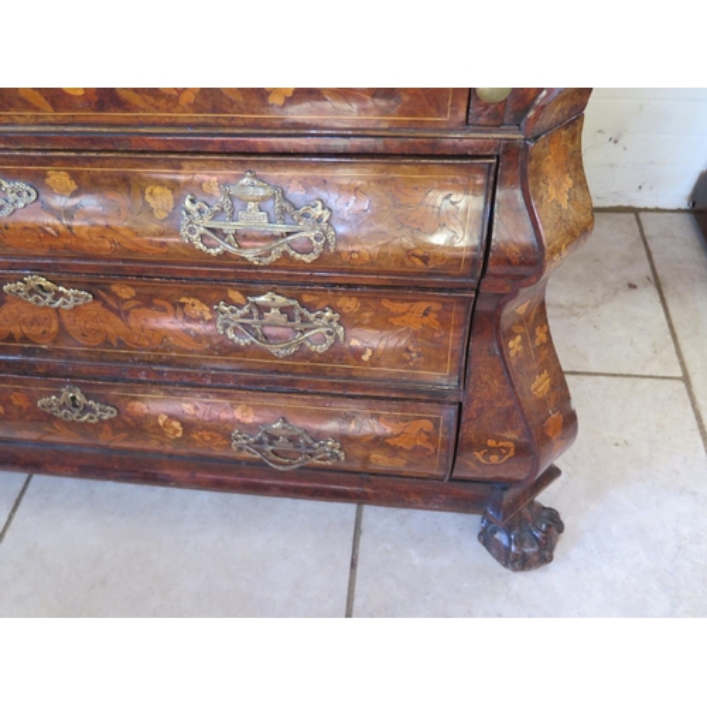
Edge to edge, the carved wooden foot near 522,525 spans 103mm.
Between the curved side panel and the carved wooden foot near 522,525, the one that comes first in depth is the curved side panel.
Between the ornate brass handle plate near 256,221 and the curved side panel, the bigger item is the curved side panel.
